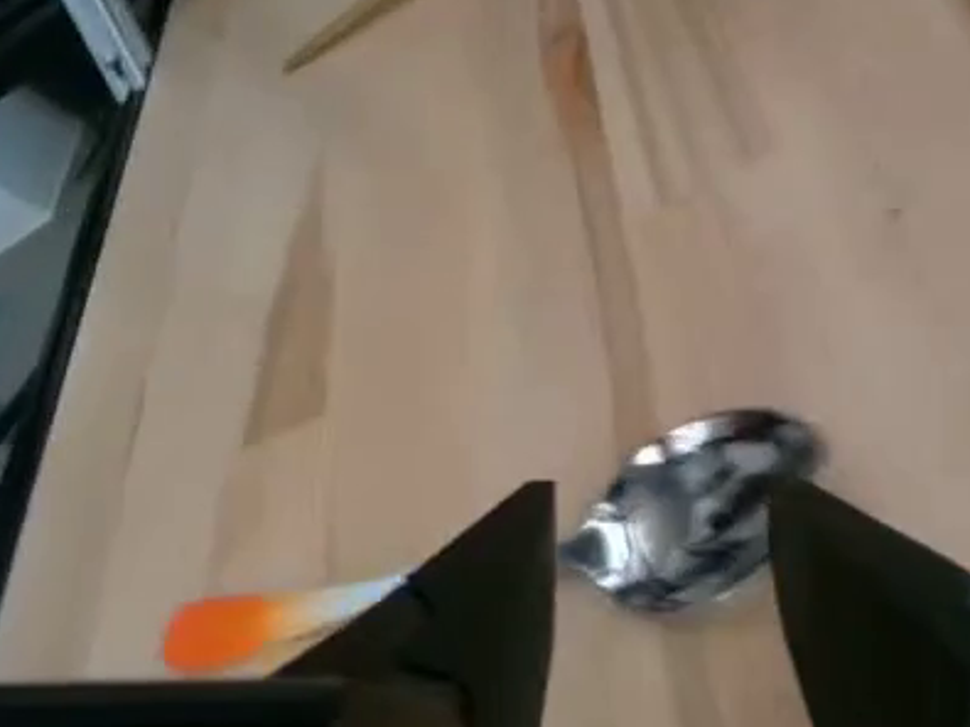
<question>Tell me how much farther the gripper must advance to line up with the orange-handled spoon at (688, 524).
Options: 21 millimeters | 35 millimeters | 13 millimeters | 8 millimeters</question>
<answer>35 millimeters</answer>
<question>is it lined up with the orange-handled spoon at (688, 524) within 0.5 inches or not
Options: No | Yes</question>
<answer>No</answer>
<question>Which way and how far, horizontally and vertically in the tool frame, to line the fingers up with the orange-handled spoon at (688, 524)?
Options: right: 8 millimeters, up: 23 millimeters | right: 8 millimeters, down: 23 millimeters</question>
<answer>right: 8 millimeters, down: 23 millimeters</answer>
